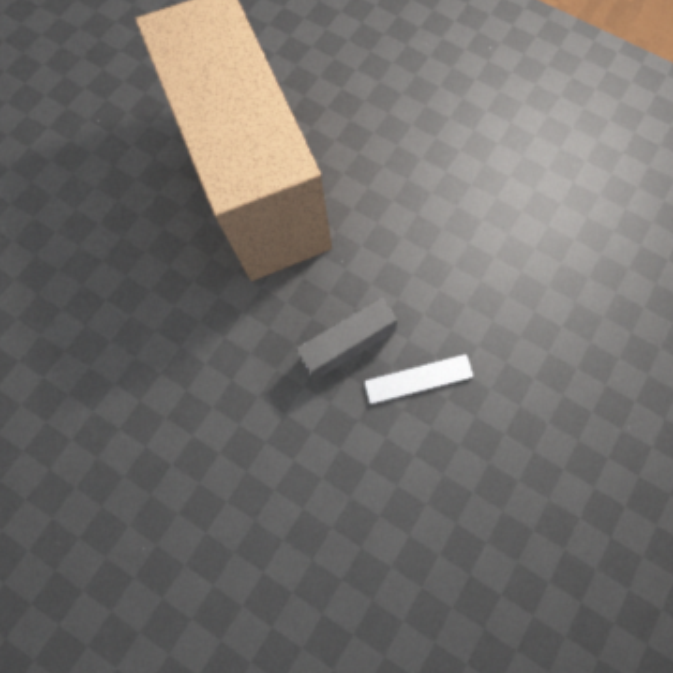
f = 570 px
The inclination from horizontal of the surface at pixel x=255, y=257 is 90 deg.
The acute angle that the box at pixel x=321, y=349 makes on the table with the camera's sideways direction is 31 deg.
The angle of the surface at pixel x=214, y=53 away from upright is 90 deg.
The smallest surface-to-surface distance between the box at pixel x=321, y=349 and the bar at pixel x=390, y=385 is 0.9 in.
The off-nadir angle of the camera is 16 deg.
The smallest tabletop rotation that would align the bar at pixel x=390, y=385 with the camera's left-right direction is 14 deg.
